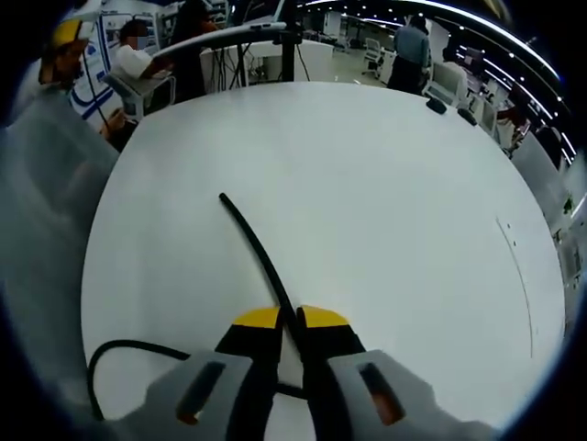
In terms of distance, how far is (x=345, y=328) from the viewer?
82 mm

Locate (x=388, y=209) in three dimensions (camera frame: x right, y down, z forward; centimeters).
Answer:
(9.4, -1.1, 17.6)

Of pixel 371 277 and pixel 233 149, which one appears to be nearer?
pixel 371 277

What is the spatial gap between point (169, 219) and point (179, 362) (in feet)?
0.426

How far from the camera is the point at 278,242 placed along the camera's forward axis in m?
0.153

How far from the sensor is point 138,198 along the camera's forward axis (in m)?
0.173

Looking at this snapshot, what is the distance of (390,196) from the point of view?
7.30 inches

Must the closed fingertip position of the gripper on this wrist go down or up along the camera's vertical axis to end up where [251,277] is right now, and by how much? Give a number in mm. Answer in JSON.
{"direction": "up", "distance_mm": 21}

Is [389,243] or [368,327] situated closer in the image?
[368,327]

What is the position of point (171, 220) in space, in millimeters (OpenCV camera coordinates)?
(-118, -1, 160)

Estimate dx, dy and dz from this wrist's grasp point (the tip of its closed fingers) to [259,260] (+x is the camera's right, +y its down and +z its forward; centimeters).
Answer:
(-3.0, -3.2, 1.9)

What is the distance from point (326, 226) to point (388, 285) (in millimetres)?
72

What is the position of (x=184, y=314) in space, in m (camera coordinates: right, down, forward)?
(-0.081, 0.070, 0.116)

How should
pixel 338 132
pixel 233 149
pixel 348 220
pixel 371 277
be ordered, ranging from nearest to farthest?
pixel 371 277 < pixel 348 220 < pixel 233 149 < pixel 338 132

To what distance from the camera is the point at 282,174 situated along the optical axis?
0.195 m

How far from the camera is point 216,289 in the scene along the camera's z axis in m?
0.129

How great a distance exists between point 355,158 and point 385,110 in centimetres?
21.3

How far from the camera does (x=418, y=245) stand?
0.507 ft

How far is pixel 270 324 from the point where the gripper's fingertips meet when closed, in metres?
0.041

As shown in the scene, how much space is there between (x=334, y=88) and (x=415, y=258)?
1.310 feet

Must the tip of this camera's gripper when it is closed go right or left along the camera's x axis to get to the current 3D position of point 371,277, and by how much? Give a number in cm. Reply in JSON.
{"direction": "right", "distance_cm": 5.7}

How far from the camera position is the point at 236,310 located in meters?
0.122

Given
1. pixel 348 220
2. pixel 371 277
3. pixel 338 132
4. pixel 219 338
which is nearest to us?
pixel 219 338

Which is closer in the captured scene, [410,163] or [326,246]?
[326,246]

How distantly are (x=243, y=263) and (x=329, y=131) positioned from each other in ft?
0.679

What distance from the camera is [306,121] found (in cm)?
25.9

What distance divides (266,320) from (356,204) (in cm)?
13.2
